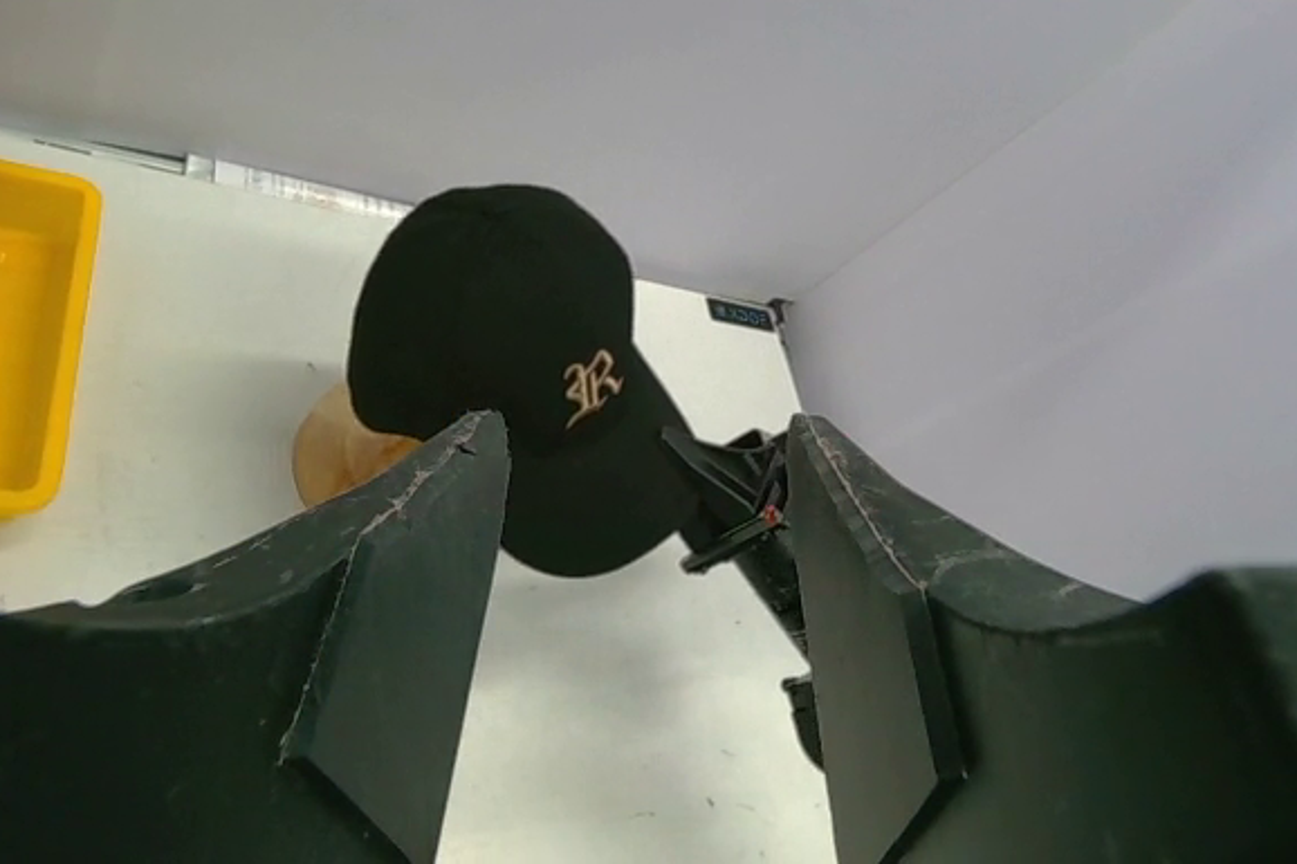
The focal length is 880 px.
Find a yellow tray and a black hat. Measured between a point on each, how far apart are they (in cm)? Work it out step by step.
Yellow tray: pixel (37, 218), depth ≈ 62.3 cm
Black hat: pixel (497, 301), depth ≈ 48.4 cm
Difference across the image ≈ 36.5 cm
Depth difference = 62.3 - 48.4 = 13.9 cm
Straight-line distance = sqrt(difference across the image^2 + depth difference^2) = sqrt(36.5^2 + 13.9^2) = 39.1 cm
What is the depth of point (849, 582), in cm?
9.3
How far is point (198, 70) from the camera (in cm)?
69.0
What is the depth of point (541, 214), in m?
0.51
